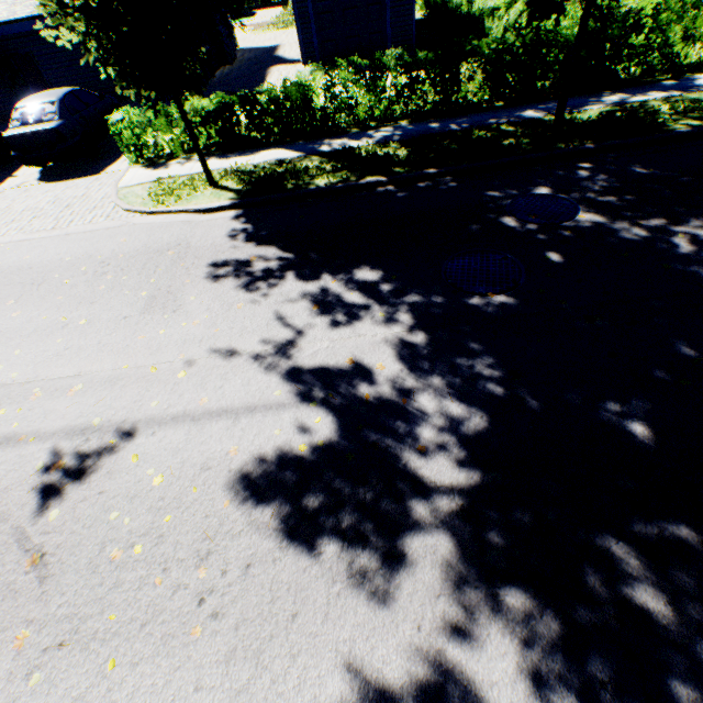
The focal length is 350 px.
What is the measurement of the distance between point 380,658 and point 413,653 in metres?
0.24

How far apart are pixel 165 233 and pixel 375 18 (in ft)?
51.1

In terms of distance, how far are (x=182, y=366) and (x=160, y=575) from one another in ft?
8.12

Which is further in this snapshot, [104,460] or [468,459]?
[104,460]

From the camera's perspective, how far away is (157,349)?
5.00m

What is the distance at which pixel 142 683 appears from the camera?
260 cm

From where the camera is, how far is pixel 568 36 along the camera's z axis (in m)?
8.55

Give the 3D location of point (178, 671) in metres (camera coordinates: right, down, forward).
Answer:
(-1.29, 2.39, 2.62)

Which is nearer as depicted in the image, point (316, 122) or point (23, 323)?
point (23, 323)

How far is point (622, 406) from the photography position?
355cm

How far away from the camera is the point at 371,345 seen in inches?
178

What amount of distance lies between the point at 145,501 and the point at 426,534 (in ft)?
9.09

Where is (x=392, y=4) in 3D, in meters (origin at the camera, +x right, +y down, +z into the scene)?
(1.78, -14.99, 15.20)

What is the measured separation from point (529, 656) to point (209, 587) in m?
2.50

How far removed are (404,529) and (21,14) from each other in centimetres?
1937

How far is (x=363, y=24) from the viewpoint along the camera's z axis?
15.7 meters

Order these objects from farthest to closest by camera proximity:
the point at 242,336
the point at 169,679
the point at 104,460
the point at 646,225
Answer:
1. the point at 646,225
2. the point at 242,336
3. the point at 104,460
4. the point at 169,679

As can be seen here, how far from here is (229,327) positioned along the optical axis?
16.8 ft

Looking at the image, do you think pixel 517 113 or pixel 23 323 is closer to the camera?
pixel 23 323

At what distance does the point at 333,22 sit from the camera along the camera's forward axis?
15539 mm

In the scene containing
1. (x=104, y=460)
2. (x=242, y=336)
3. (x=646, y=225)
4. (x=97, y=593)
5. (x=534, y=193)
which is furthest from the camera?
(x=534, y=193)

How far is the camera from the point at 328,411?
3.96 meters

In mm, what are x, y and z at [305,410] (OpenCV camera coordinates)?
(-519, 669, 4004)
